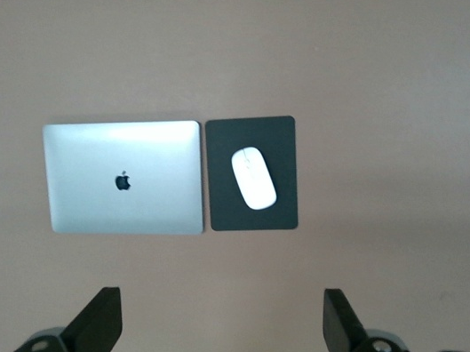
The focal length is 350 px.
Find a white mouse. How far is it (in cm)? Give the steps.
Location: (247, 161)
Edges: (242, 148), (263, 208)
Apparent size = sqrt((263 - 242)**2 + (208 - 148)**2) = 64 px
True size ~ 11.3 cm
Depth = focal length * true size / apparent size = 350 * 11.3 / 64 = 61.8 cm
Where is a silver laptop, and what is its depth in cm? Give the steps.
Location: (127, 177)
Edges: (47, 181), (201, 176)
Apparent size = sqrt((201 - 47)**2 + (181 - 176)**2) = 154 px
True size ~ 30.7 cm
Depth = focal length * true size / apparent size = 350 * 30.7 / 154 = 69.8 cm
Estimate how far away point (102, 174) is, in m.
0.651
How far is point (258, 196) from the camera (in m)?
0.612
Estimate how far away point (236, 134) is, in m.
0.628
